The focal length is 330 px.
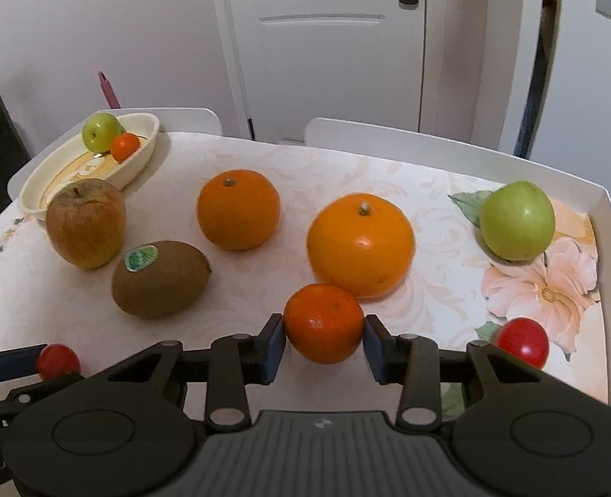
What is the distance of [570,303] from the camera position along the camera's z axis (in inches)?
6.21

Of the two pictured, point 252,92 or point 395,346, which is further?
point 252,92

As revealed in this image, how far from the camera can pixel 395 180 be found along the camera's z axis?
0.26 meters

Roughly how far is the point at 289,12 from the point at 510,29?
39.20 inches

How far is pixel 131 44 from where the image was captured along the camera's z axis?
31.37 inches

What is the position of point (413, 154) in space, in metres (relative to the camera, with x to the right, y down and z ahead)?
(0.089, -0.078, 0.252)

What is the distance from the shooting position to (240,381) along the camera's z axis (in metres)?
0.07

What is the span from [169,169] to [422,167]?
24.5 cm

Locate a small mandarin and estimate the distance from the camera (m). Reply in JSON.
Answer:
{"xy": [323, 323], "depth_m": 0.126}

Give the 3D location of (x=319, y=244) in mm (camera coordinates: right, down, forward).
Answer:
(7, -2, 171)

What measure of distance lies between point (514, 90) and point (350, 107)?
1.00 metres

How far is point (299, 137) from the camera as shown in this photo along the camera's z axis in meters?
1.37

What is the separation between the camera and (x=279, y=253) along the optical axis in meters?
0.22

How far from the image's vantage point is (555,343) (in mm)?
143

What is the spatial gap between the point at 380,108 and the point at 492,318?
110.0 cm

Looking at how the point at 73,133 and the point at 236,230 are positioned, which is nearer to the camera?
the point at 236,230

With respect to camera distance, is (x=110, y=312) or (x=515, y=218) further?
(x=110, y=312)

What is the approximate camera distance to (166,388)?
0.07m
